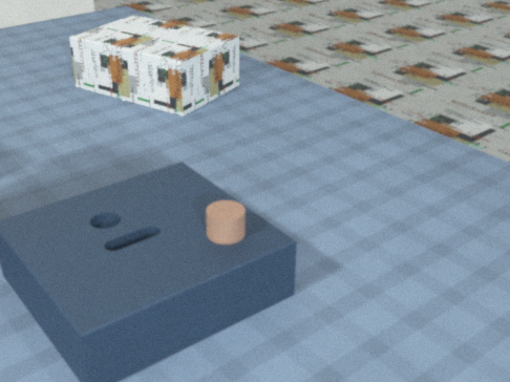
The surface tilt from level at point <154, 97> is 90°.
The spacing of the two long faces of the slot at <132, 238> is 0.3in.
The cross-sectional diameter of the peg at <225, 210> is 0.6in.
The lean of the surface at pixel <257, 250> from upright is 89°.
